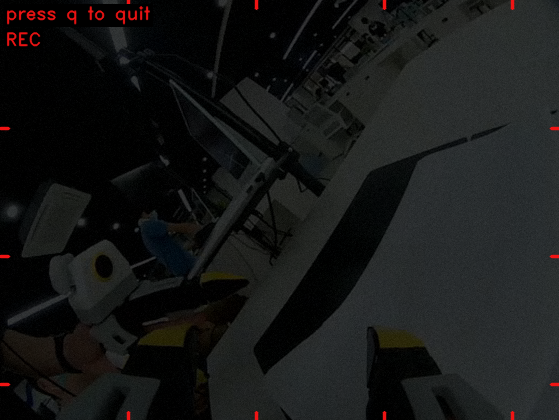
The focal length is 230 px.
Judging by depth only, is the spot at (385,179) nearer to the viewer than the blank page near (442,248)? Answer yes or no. no
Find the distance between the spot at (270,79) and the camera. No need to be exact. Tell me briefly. 4.71 m, roughly.
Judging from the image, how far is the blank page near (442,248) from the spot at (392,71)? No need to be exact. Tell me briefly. Somewhere around 2.69 m.
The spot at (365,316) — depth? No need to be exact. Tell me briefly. The spot at (365,316) sits about 0.16 m away.
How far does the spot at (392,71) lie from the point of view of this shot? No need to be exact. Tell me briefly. 1.98 m from the camera.
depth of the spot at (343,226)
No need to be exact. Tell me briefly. 0.31 m, roughly.
